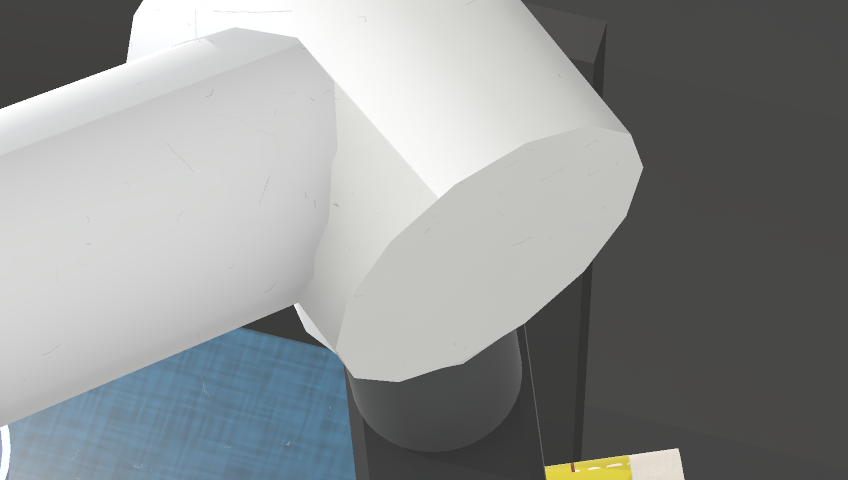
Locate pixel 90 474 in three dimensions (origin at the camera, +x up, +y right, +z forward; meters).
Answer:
(-0.093, -0.133, 1.390)

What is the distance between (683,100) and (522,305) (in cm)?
136.9

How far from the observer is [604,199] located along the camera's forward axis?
815 millimetres

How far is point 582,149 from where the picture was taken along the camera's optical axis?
788 millimetres

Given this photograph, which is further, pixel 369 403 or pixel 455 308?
pixel 369 403

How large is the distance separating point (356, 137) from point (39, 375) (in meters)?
0.09

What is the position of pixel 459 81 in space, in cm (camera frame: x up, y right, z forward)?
(3.5, 0.8, 77.7)

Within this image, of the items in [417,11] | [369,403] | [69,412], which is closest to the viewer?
[417,11]

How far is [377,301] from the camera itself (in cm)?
78.5

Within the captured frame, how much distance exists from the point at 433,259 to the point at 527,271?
0.133ft

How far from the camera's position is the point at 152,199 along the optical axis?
2.472ft

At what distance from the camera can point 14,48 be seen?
1.45 m

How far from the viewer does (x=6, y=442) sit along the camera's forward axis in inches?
50.98

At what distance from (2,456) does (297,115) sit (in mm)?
543

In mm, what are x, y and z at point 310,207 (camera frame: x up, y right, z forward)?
(7, -25, 775)

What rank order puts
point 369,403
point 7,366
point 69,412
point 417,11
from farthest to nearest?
1. point 69,412
2. point 369,403
3. point 417,11
4. point 7,366

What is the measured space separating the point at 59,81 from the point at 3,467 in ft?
0.74

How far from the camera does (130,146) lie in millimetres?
756

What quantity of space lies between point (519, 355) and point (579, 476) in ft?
0.35

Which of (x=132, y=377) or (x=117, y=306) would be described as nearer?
(x=117, y=306)

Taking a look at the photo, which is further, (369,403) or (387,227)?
(369,403)

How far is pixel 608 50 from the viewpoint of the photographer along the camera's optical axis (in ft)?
7.25

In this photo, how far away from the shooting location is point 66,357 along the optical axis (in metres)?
0.75
